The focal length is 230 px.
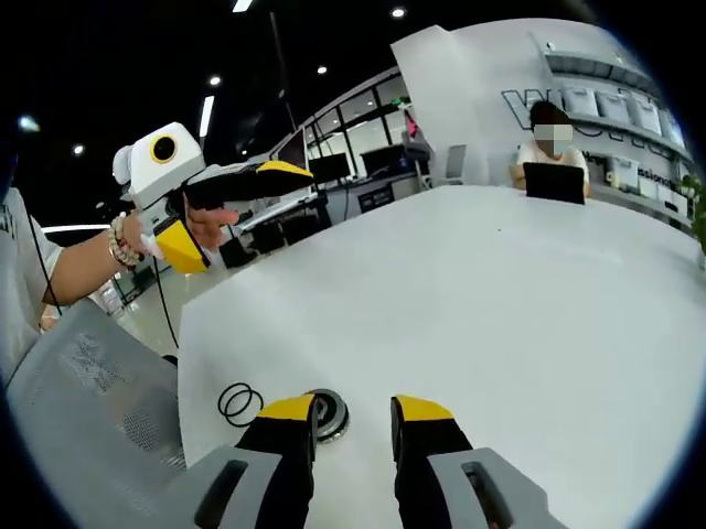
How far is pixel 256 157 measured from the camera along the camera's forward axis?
4.86 meters

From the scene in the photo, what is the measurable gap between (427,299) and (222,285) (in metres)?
0.48

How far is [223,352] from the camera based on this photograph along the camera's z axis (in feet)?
0.87

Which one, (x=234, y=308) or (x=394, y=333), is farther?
(x=234, y=308)

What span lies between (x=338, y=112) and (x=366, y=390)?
4.64 metres

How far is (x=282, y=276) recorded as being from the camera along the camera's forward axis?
452 mm

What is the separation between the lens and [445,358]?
0.18 metres

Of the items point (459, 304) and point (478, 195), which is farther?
point (478, 195)

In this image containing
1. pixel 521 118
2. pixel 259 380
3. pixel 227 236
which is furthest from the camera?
pixel 227 236

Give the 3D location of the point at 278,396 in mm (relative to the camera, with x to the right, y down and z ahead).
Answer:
(-70, 103, 187)

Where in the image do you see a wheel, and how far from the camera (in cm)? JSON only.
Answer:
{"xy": [328, 413], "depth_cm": 14.1}

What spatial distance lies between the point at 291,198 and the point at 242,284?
448 mm

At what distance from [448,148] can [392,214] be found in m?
1.95

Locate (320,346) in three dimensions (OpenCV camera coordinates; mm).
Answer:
(-37, 67, 238)

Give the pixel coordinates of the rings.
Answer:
(239, 400)

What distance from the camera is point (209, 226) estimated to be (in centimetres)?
20.4

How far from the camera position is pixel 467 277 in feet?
0.93

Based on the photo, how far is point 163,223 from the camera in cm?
12.0

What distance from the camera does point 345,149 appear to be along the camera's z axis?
12.570 ft
